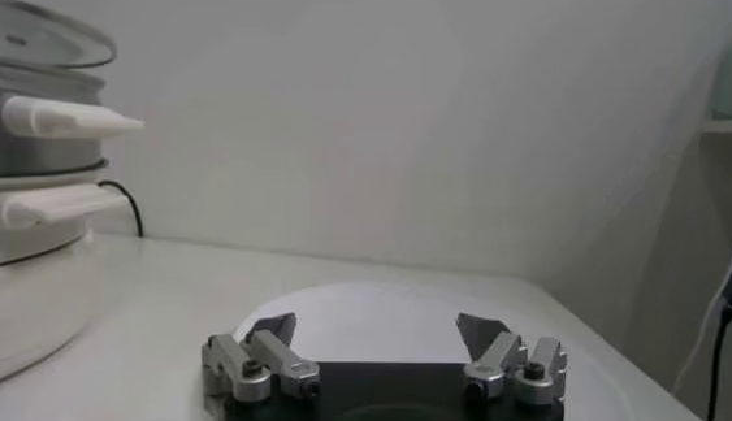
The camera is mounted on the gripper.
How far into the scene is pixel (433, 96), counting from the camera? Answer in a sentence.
The range from the camera to pixel (433, 96) is 64.2 centimeters.
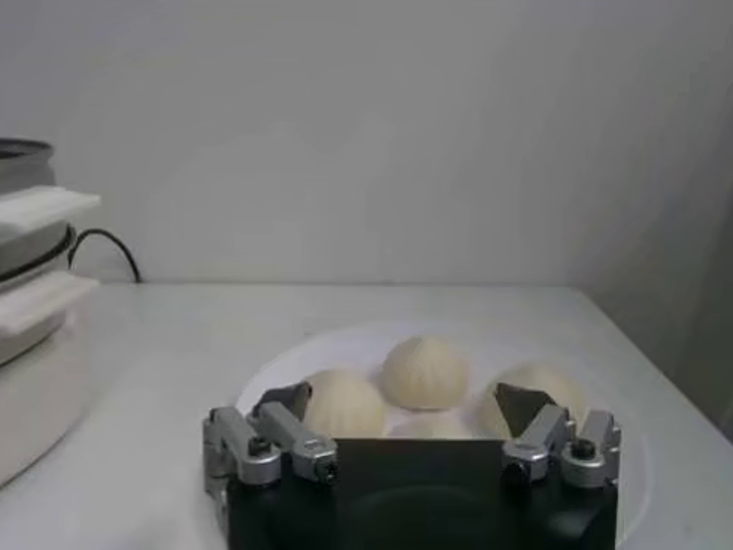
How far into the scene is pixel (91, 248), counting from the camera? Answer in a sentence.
The range from the camera to pixel (91, 248) is 69.3 centimeters.
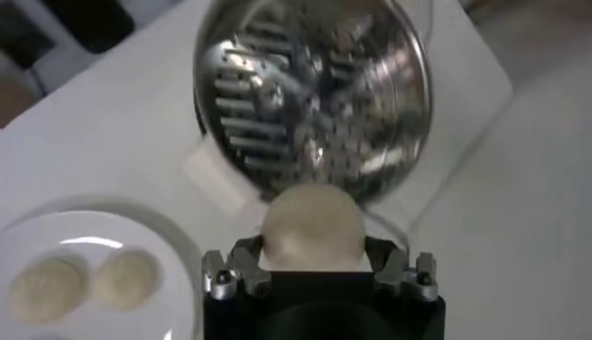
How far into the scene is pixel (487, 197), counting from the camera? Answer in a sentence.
The range from the camera to pixel (487, 197) is 59.9 centimeters.
